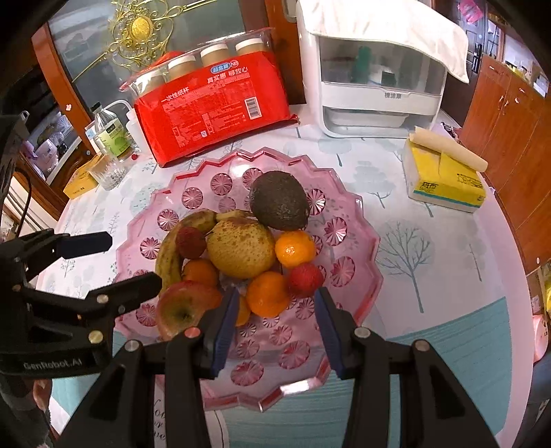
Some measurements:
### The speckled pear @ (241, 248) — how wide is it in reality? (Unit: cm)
Just about 6.9 centimeters.

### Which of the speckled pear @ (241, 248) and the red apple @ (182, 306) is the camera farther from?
The speckled pear, it's more distant.

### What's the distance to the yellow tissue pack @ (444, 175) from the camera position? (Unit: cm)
Approximately 21.1 centimeters.

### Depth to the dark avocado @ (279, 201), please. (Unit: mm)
Estimated at 185 millimeters.

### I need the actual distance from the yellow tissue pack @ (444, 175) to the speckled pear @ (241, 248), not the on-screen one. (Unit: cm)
Approximately 27.9 centimeters.

